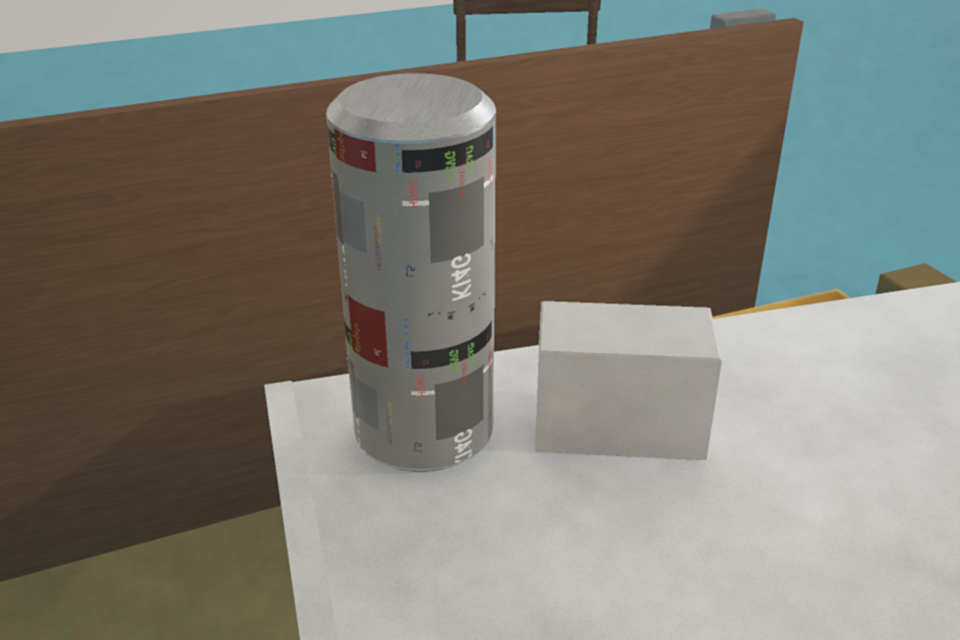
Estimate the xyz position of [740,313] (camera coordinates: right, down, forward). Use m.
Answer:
(0.311, -0.008, 1.184)

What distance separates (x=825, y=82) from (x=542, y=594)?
4298 mm

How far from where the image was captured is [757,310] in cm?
119.2

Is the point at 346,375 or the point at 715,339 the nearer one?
the point at 715,339

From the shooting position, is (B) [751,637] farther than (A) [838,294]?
No

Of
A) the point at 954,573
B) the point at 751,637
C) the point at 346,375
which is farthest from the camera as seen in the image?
the point at 346,375

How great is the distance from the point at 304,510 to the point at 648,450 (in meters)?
0.13

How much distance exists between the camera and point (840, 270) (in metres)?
2.83

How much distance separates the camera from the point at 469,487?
0.35 metres

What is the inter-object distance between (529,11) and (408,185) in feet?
8.71

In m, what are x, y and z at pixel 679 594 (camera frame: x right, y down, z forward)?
(0.063, 0.087, 0.312)

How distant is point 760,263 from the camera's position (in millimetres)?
1483

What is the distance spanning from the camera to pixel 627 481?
0.36 m

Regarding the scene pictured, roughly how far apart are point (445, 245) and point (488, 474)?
0.10 m

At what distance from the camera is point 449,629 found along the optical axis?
0.30 m

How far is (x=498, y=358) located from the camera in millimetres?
424

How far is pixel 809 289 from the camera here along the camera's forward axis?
273.5cm
